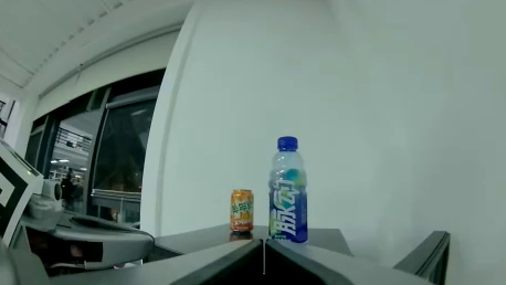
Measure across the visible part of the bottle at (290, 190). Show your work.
Real size ≈ 6.5 cm
Edges: (269, 190), (306, 190)
Apparent size = 306 - 269 = 37 px
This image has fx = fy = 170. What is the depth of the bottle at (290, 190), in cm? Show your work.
Depth = focal length · real size / apparent size = 170 · 6.5 / 37 = 29.9 cm
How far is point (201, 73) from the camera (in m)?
0.800
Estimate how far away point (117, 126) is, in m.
1.076
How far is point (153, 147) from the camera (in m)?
0.700
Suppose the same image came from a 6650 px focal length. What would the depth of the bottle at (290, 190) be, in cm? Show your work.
Depth = focal length · real size / apparent size = 6650 · 6.5 / 37 = 1168.2 cm
